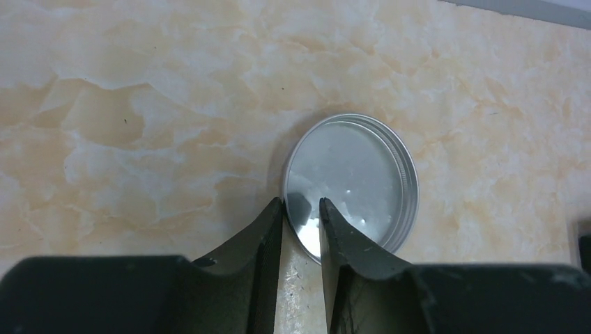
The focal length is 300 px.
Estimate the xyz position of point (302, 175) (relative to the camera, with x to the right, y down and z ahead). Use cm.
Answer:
(0.1, 0.5, 16.1)

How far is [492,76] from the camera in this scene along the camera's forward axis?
23.3cm

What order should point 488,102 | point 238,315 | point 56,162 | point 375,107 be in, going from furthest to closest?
point 488,102
point 375,107
point 56,162
point 238,315

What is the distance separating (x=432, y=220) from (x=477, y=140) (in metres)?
0.07

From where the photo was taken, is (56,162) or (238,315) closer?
(238,315)

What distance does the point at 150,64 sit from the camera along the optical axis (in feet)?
0.44

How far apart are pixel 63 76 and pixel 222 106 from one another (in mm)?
64

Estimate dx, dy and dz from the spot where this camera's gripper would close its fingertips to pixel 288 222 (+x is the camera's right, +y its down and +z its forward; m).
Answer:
(-0.006, 0.009, 0.005)

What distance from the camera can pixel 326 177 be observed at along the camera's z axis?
16.6cm

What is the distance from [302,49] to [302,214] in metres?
0.09

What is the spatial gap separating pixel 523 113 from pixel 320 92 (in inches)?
7.45

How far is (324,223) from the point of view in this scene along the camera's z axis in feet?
0.40

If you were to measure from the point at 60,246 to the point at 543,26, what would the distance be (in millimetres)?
383

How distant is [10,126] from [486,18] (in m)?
0.30

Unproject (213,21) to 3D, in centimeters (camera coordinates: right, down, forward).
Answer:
(-4.3, -7.2, 14.8)

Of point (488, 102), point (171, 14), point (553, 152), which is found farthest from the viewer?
point (553, 152)

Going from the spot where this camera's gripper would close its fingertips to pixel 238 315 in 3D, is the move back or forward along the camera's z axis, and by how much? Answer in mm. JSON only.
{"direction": "back", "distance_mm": 92}

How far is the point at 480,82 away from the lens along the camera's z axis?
0.745ft

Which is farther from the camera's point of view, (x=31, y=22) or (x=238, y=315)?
(x=31, y=22)

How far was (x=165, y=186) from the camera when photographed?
0.13 meters

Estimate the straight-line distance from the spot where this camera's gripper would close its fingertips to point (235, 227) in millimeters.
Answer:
33

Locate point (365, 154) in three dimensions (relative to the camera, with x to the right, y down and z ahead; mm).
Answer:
(38, -8, 177)

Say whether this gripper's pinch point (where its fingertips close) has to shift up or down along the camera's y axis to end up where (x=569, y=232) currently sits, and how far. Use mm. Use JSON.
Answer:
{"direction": "down", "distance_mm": 38}

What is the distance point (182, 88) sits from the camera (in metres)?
0.14

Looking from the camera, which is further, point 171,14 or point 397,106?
point 397,106

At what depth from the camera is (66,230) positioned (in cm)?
11.8

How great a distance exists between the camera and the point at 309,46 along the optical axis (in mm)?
169
